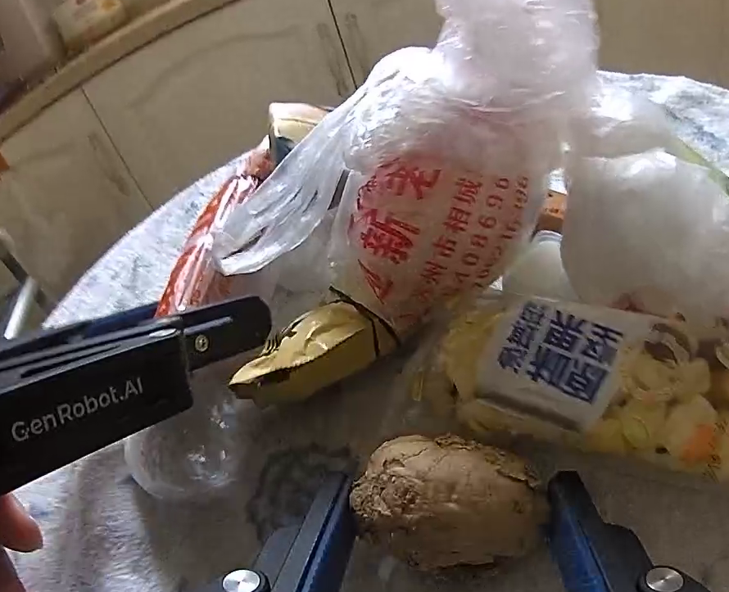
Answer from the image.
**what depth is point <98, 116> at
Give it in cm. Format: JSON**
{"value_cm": 76.4}

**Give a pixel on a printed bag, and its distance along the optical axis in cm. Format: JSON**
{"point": [427, 177], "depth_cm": 11.6}

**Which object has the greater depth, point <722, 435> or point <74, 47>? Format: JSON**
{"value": "point <74, 47>"}

